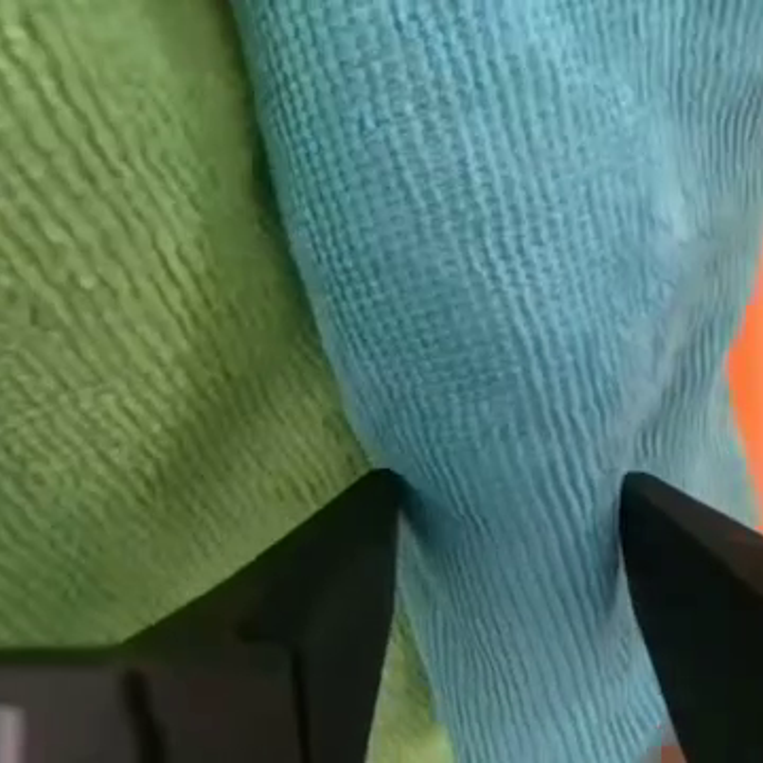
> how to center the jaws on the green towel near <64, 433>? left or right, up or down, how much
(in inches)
Roughly 2.3 inches left and 0.8 inches up.
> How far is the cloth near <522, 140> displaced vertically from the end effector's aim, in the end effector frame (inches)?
Go 2.1 inches up.
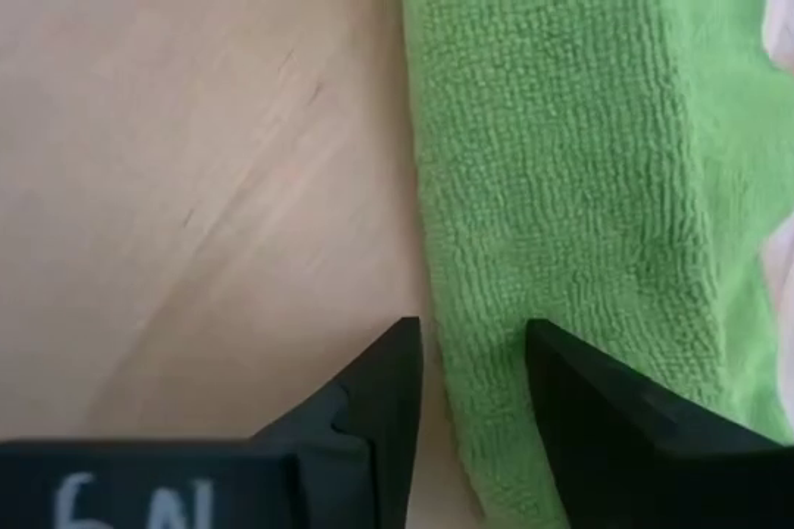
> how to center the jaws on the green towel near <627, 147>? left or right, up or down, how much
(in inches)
Roughly 1.4 inches right and 1.7 inches up.
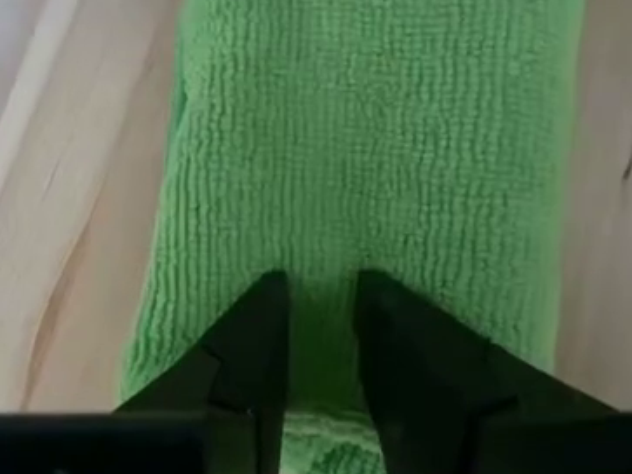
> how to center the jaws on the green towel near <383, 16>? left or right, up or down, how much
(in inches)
Roughly 0.5 inches right and 2.0 inches up.
